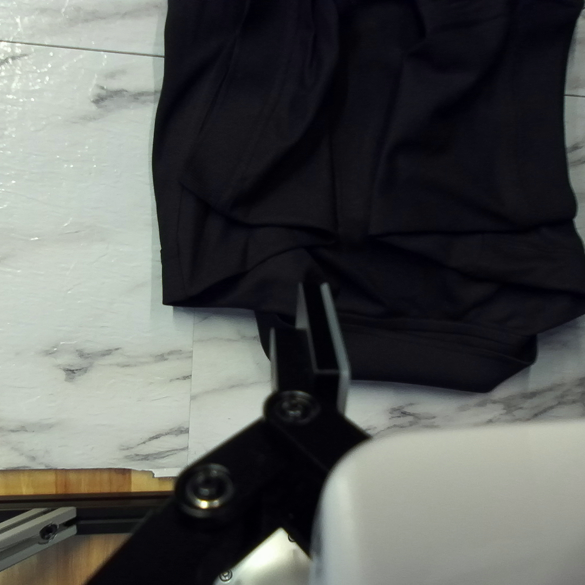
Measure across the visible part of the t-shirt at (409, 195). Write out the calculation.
Real size ≈ 27.7 cm
Endpoints: (155, 195), (573, 195)
Apparent size = 573 − 155 = 418 px
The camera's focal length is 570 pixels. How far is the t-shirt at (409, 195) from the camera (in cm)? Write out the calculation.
Distance = focal length × real size ÷ apparent size = 570 × 27.7 ÷ 418 = 37.8 cm
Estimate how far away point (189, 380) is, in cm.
38.9
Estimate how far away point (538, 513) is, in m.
0.068
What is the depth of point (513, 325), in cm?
38.5
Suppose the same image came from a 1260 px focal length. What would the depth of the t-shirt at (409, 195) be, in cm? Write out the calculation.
Distance = focal length × real size ÷ apparent size = 1260 × 27.7 ÷ 418 = 83.5 cm
